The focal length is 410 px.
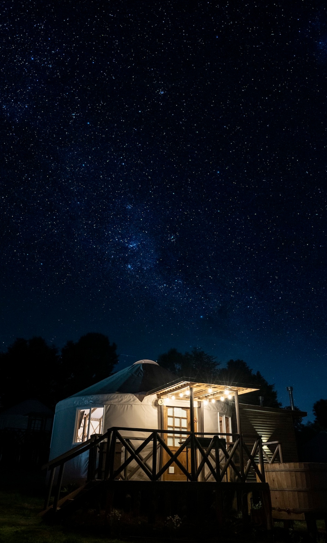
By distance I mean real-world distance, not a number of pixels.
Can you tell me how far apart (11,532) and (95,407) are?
7.09m

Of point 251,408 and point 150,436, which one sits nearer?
point 150,436

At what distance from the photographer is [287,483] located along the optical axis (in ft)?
29.2

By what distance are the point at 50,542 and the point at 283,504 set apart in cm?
498

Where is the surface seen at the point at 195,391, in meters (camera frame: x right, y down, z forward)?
(0.98, 3.77, 12.64)

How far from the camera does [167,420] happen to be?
13834 millimetres

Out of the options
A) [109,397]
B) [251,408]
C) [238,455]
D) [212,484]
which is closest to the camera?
[212,484]

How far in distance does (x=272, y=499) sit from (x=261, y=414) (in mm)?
8022

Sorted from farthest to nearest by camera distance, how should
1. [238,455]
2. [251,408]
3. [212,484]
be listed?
1. [251,408]
2. [238,455]
3. [212,484]

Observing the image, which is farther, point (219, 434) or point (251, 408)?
point (251, 408)

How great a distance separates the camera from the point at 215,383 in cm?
1122

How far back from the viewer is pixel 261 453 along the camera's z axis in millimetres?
10241

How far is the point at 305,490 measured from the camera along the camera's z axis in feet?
28.0

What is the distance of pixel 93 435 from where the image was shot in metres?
11.2

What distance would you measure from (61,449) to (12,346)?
3395 cm

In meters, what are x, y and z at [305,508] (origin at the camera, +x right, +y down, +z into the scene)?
(2.88, 4.86, 8.46)

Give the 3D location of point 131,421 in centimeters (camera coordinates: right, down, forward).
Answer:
(-108, 509, 1375)

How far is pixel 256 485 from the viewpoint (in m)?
9.58

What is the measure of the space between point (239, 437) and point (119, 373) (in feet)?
24.6

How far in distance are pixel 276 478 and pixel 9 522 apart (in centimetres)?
576

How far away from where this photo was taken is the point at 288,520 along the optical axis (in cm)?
894

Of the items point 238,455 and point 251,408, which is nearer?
point 238,455

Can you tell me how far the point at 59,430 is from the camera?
15971 mm
